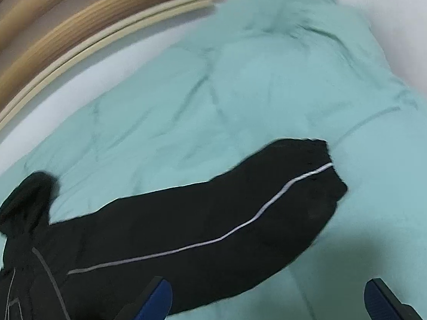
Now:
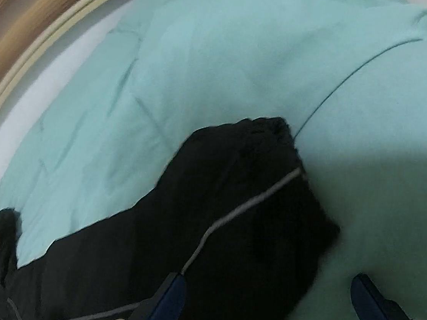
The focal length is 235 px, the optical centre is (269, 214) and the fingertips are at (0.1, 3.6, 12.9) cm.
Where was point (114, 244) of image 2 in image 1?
[189, 204]
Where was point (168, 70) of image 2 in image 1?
[242, 95]
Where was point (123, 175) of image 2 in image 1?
[195, 160]
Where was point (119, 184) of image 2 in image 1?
[190, 167]
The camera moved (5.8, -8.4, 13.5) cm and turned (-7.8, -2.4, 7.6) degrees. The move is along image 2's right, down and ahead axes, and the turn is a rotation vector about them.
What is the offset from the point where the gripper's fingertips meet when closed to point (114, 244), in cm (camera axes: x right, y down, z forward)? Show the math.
Same point in image 1: (189, 204)
Lens distortion: too large to triangulate
Depth by eye ≈ 22.1 cm
Right of the camera ≈ -17.5 cm
Down from the camera ≈ 3.3 cm
Offset = (right, down, depth) − fingertips = (-17.5, 3.3, 22.1) − (0.1, 3.6, 12.9) = (-17.6, -0.3, 9.2) cm
Between the fingers? no
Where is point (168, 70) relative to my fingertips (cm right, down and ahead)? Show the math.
Same point in image 1: (242, 95)
Lens distortion: too large to triangulate
Depth by eye ≈ 20.6 cm
Right of the camera ≈ -11.2 cm
Down from the camera ≈ -16.0 cm
Offset = (right, down, depth) − fingertips = (-11.2, -16.0, 20.6) − (0.1, 3.6, 12.9) = (-11.3, -19.6, 7.7) cm
Between the fingers? no
